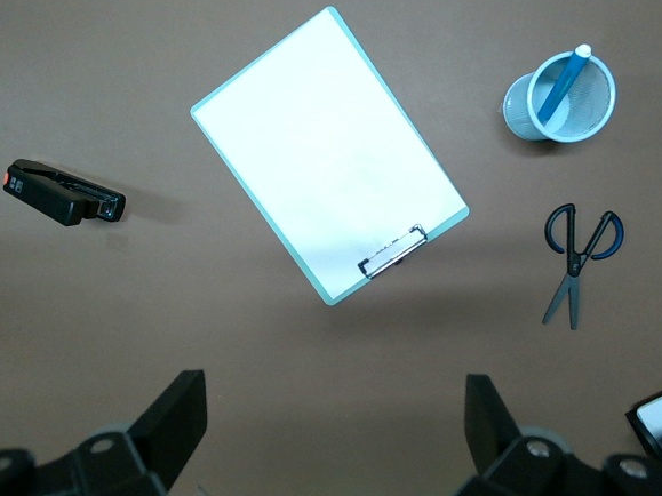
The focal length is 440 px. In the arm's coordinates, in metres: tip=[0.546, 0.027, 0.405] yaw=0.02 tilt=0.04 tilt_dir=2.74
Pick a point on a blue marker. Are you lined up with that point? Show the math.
Blue marker: at (580, 55)
Going straight down, the gripper lands at: (369, 239)
Error right in the image ≈ 0.207 m
Error up in the image ≈ 0.192 m
Image right, in the arm's axes = (cos(yaw), sin(yaw)) = (cos(0.02), sin(0.02)) = (1.000, 0.020)
Image up, in the arm's axes = (-sin(yaw), cos(yaw)) = (-0.020, 1.000)
Move = error right × image right + error up × image up = 0.207 × (1.000, 0.020) + 0.192 × (-0.020, 1.000) = (0.203, 0.196) m
Goal = tip + move = (0.546, 0.027) + (0.203, 0.196) = (0.749, 0.223) m
Length of the move = √(0.203² + 0.196²) = 0.282 m
Lined up (within 0.02 m)? 0.282 ≥ 0.02, so no
